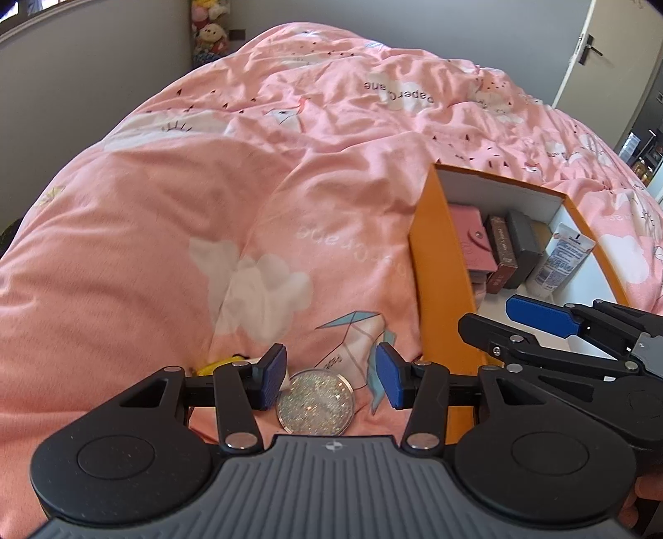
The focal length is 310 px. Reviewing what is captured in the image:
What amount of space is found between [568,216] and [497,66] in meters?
1.870

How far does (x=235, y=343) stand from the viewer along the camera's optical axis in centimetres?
28.0

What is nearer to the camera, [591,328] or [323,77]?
[591,328]

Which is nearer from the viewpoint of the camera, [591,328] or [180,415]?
[180,415]

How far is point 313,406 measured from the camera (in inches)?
10.06

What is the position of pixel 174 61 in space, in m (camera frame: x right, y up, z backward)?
(-0.992, 1.348, -1.397)

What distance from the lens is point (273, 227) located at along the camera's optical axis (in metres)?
0.338

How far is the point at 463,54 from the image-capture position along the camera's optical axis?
1461 millimetres

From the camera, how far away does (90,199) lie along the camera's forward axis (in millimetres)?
202

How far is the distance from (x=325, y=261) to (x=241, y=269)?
91 millimetres

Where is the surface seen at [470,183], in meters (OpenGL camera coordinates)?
(0.160, 0.108, -0.322)

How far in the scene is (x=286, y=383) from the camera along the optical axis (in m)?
0.263

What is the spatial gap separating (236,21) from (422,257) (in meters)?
2.194

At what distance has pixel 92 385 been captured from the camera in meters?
0.142

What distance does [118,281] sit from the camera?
0.615 feet

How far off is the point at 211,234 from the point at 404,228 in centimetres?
23.3

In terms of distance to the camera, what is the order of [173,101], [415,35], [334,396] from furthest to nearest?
[415,35]
[173,101]
[334,396]
